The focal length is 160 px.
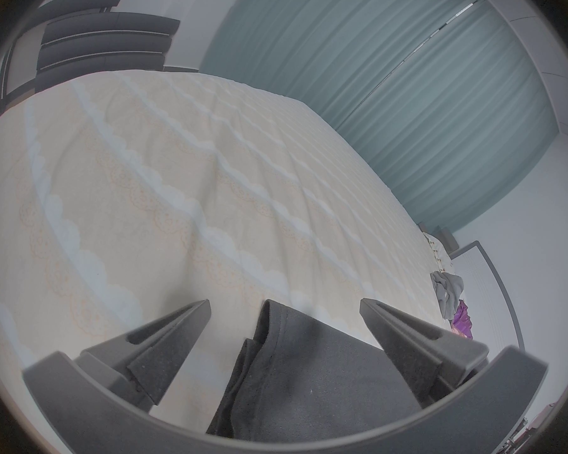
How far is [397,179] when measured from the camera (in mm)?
1301

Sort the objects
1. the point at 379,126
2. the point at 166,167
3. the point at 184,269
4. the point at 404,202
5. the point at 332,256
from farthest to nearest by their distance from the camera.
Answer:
the point at 404,202, the point at 379,126, the point at 332,256, the point at 166,167, the point at 184,269

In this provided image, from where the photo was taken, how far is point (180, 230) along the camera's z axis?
0.102 m

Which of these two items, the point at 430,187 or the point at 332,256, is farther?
the point at 430,187

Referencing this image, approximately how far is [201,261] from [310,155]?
31.9cm

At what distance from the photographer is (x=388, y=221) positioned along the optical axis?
475mm

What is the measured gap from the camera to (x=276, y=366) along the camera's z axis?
0.083 meters

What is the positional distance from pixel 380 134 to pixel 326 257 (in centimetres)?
147.9

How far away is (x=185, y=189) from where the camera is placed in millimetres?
121

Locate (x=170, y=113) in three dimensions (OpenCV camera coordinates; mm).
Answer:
(-145, -144, 156)

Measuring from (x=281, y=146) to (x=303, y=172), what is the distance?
0.066 meters

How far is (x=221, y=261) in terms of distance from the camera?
0.112 meters

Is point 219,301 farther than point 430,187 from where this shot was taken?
No

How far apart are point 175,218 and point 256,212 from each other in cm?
7.4

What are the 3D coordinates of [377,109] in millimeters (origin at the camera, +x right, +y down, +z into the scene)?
(762, -959, 1041)

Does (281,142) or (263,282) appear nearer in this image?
(263,282)

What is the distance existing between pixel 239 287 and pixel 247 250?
31 millimetres

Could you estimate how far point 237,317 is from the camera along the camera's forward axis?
0.098 metres

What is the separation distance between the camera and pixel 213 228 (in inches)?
4.76

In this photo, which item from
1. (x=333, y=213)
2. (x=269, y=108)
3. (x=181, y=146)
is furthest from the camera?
(x=269, y=108)

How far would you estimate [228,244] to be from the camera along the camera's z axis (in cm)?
12.2

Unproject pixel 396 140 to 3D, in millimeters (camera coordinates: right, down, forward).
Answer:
(964, -733, 1124)

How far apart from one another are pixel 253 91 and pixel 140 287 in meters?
0.596
